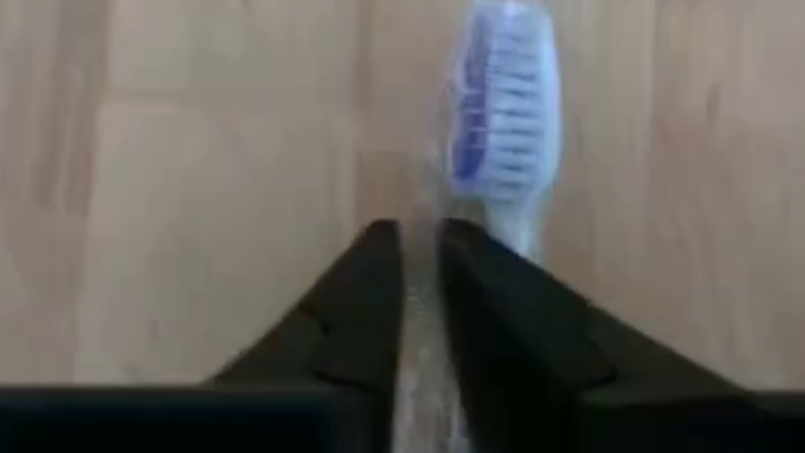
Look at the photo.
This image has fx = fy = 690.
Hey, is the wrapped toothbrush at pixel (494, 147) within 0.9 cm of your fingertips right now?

no

